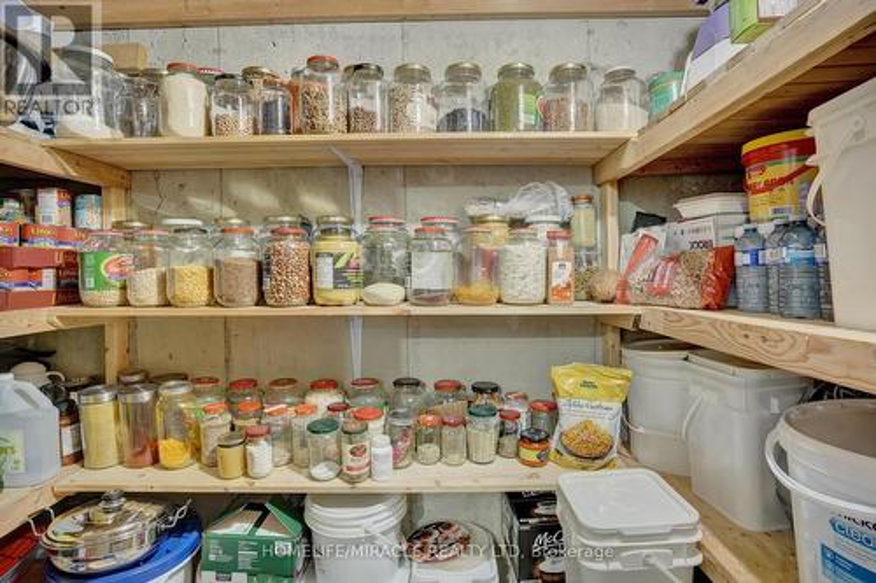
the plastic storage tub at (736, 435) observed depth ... 1.04 m
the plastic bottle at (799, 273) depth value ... 0.90 m
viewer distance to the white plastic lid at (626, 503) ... 1.08 m
